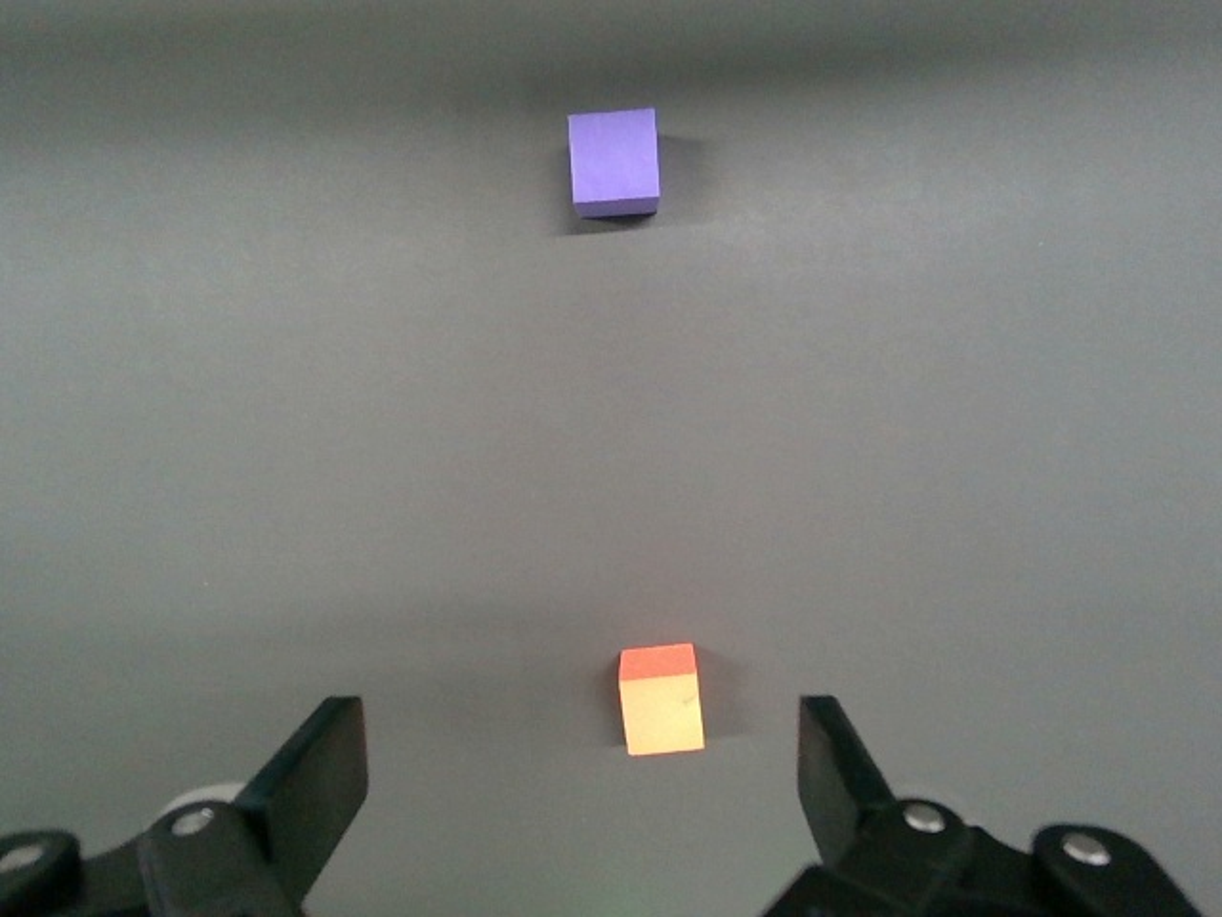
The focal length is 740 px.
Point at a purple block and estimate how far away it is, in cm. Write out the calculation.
Pixel: (613, 144)
Endpoints: (611, 113), (618, 214)
Size in the image = √((618 - 611)² + (214 - 113)²) = 101 px
Actual size ≈ 6.8 cm
Distance = focal length × actual size / size in the image = 740 × 6.8 / 101 = 49.8 cm
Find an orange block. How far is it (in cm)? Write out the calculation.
Pixel: (659, 686)
Endpoints: (654, 646), (665, 752)
Size in the image = √((665 - 654)² + (752 - 646)²) = 107 px
Actual size ≈ 8.4 cm
Distance = focal length × actual size / size in the image = 740 × 8.4 / 107 = 58.1 cm
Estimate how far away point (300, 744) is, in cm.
13.1
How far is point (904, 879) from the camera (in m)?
0.092
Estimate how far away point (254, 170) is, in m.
0.582
